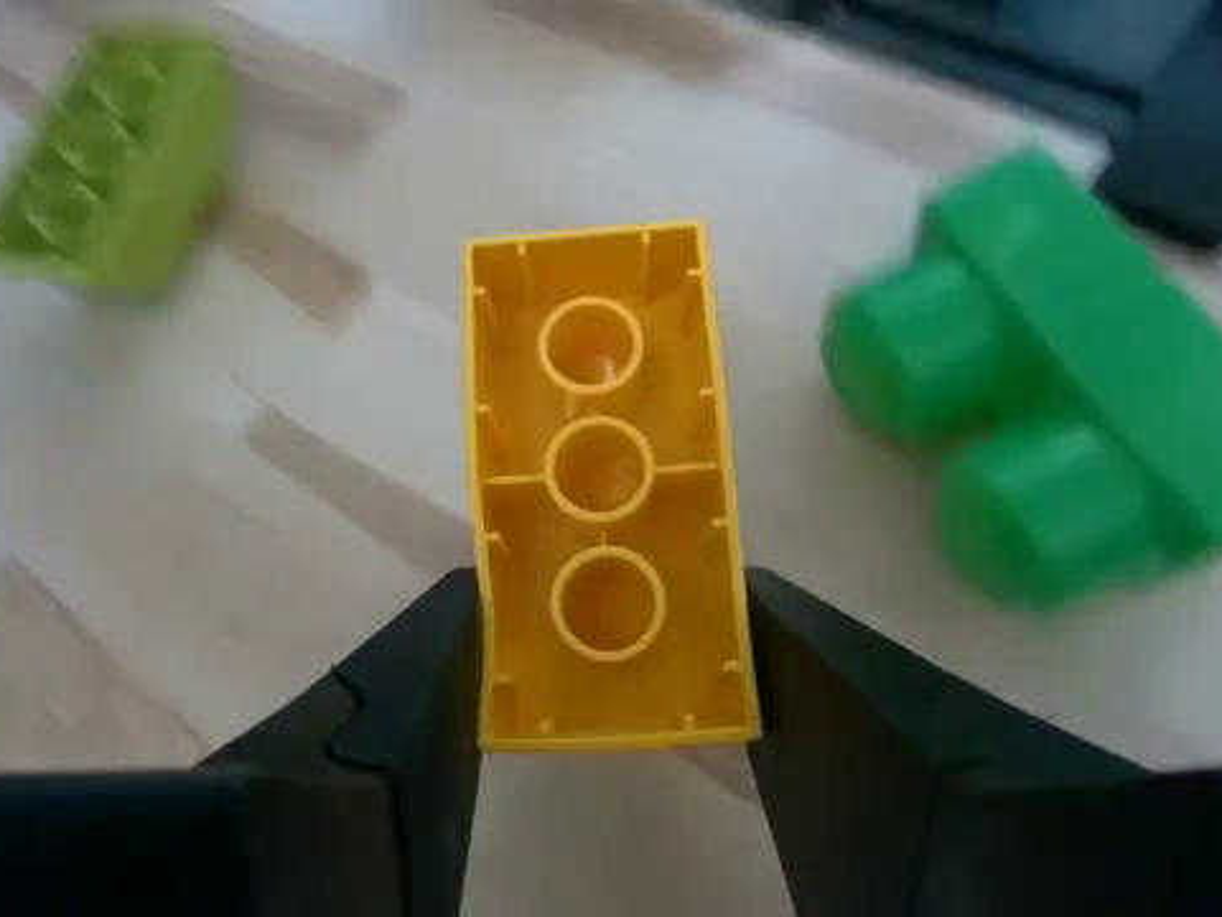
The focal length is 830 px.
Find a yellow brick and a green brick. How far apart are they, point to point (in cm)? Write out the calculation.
Yellow brick: pixel (604, 485), depth ≈ 10.2 cm
Green brick: pixel (1057, 383), depth ≈ 11.3 cm
Difference across the image ≈ 6.5 cm
Depth difference = 11.3 − 10.2 = 1.1 cm
Straight-line distance = √(difference across the image² + depth difference²) = √(6.5² + 1.1²) = 6.6 cm
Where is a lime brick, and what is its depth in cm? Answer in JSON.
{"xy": [110, 159], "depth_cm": 16.6}
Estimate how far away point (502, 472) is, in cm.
10.4
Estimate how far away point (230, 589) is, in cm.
14.9
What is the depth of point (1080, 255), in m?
0.116
